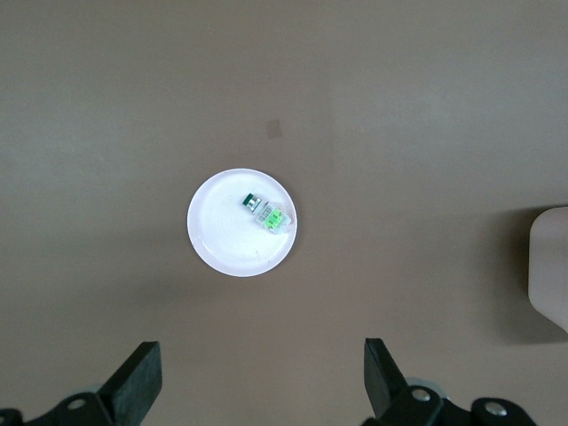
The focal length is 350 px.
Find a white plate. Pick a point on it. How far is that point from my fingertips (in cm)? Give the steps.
Where the fingertips would meet: pixel (265, 346), depth ≈ 16.4 cm
White plate: pixel (232, 243), depth ≈ 59.1 cm
Ahead = object depth - fingertip depth = 59.1 - 16.4 = 42.7 cm
Right of the fingertips ≈ -8.4 cm
Down from the fingertips ≈ -1.6 cm
Distance = √(ahead² + right² + down²) = √(42.7² + (-8.4)² + (-1.6)²) = 43.5 cm
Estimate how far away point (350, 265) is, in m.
0.60
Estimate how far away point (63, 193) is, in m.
0.58
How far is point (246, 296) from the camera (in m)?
0.61
